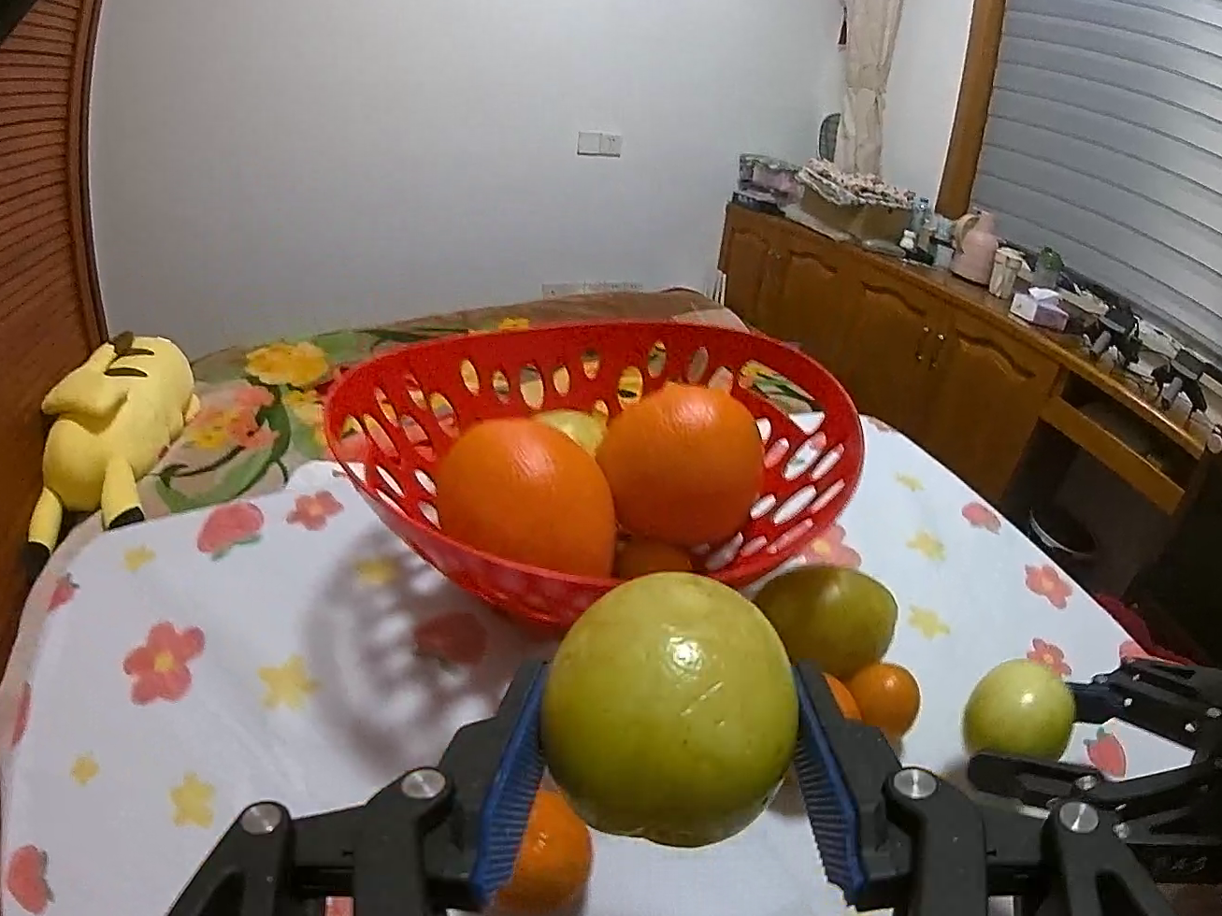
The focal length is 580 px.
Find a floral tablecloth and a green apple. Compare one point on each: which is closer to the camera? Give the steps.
Floral tablecloth: at (211, 745), depth: about 17.2 cm
Green apple: at (669, 712), depth: about 8.8 cm
Comparison: 8.8 < 17.2
Closer: green apple
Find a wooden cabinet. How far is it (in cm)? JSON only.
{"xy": [912, 324], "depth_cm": 148.4}
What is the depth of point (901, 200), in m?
1.571
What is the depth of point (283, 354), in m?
1.008
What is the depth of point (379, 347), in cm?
109.3
